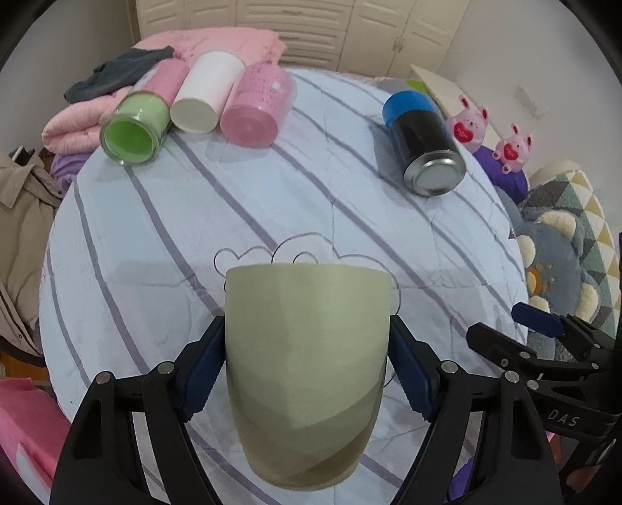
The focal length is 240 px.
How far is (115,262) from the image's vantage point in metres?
0.147

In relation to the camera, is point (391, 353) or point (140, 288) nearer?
point (391, 353)

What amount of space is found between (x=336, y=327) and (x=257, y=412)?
0.048 meters

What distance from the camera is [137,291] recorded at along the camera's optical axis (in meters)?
0.142

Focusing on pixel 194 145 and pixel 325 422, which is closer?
pixel 325 422

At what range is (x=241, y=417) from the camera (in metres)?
0.086

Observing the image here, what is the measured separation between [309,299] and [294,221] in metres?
0.111

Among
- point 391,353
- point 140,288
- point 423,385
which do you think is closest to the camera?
point 423,385

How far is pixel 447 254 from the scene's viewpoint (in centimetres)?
18.9

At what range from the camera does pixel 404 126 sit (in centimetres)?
19.4

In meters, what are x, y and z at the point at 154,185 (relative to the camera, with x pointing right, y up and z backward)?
(-0.136, 0.063, -0.180)

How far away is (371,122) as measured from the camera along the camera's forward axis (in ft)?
0.825

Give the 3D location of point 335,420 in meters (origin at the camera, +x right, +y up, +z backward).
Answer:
(0.012, -0.064, -0.077)

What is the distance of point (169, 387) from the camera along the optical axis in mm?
62

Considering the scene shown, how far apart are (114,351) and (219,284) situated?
0.322ft

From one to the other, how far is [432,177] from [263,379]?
0.669 feet

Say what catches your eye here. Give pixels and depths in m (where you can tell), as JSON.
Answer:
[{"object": "black can", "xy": [423, 143], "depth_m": 0.174}, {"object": "folded pink blanket", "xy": [89, 116]}, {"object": "green-lined glass jar", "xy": [134, 128]}, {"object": "white cup", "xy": [205, 93], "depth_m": 0.172}, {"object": "pink cup", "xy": [256, 104], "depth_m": 0.165}]

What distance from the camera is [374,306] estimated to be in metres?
0.089
